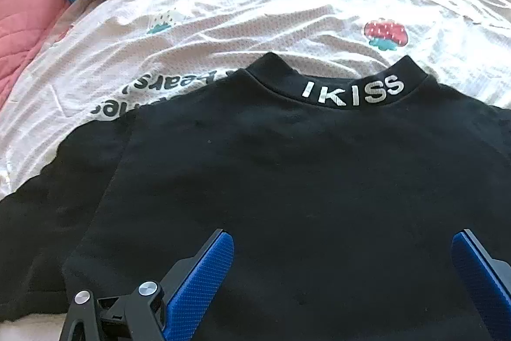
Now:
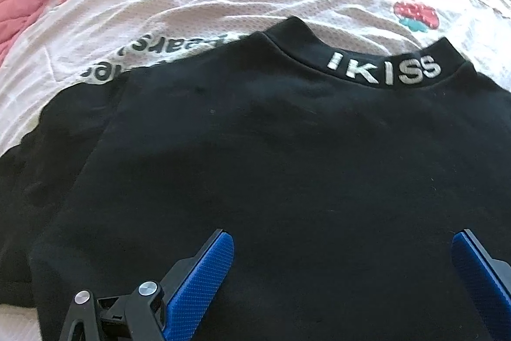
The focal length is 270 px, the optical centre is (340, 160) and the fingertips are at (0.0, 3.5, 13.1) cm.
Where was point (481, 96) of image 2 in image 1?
[444, 105]
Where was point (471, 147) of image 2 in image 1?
[432, 154]
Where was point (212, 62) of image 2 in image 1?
[206, 99]
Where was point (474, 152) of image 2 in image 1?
[435, 158]
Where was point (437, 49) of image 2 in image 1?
[400, 68]
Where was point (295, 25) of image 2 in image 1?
[272, 60]
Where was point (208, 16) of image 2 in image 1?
[198, 54]
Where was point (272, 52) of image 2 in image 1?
[254, 86]
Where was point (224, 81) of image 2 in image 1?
[217, 115]
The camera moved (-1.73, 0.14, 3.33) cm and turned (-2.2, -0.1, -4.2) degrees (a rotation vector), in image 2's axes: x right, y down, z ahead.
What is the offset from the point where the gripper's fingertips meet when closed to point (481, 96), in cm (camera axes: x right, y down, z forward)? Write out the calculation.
Same point in image 1: (444, 105)
Lens distortion: too large to triangulate
Estimated depth ≈ 20.0 cm
Right of the camera ≈ 11.9 cm
Down from the camera ≈ -5.4 cm
Offset = (right, down, depth) − fingertips = (11.9, -5.4, 20.0) − (0.0, 3.5, 13.1) = (11.9, -8.9, 6.9) cm
Between the fingers? no
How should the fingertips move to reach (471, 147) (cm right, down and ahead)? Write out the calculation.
Same point in image 1: (432, 154)
Lens distortion: too large to triangulate
Estimated depth ≈ 17.2 cm
Right of the camera ≈ 9.1 cm
Down from the camera ≈ -0.9 cm
Offset = (right, down, depth) − fingertips = (9.1, -0.9, 17.2) − (0.0, 3.5, 13.1) = (9.1, -4.4, 4.1) cm
Between the fingers? no
